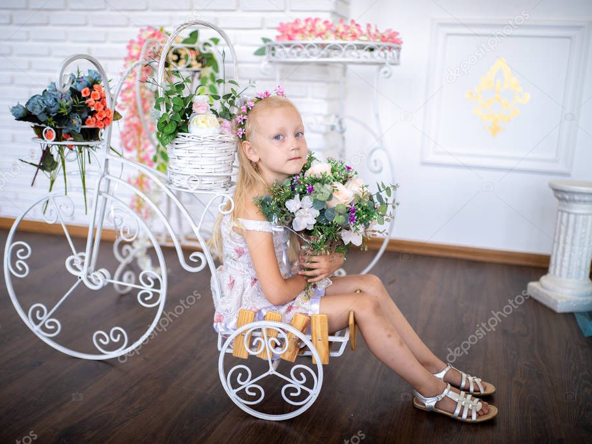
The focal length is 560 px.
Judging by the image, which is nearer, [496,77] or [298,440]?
[298,440]

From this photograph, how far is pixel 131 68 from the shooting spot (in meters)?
1.84

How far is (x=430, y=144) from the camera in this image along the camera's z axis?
3311 mm

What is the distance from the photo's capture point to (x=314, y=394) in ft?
5.35

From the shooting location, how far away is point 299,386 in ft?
5.40

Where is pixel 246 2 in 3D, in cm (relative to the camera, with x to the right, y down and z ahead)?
(-26, -116, 299)

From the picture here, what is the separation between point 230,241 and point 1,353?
101 centimetres

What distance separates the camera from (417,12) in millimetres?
3189

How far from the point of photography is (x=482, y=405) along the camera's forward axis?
1.76 m

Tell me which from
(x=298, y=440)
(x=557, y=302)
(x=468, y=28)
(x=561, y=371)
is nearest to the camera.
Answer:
(x=298, y=440)

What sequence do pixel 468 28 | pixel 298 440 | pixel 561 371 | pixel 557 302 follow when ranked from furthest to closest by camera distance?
pixel 468 28, pixel 557 302, pixel 561 371, pixel 298 440

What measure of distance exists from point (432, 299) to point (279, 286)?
1.26 m

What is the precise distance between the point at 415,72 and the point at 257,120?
1833 millimetres

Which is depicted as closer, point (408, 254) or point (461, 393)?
point (461, 393)

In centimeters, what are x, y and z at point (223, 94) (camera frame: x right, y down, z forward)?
(-24, -42, 186)

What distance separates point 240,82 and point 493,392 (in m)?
2.06

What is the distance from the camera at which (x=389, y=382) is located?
6.41ft

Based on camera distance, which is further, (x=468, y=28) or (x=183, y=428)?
(x=468, y=28)

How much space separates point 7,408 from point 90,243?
1.93ft

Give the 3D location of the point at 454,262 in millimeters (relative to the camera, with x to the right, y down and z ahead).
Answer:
(917, 232, 3280)

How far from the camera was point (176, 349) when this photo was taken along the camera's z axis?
7.06 feet

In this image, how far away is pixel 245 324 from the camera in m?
1.65

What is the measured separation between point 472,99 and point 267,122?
6.24ft
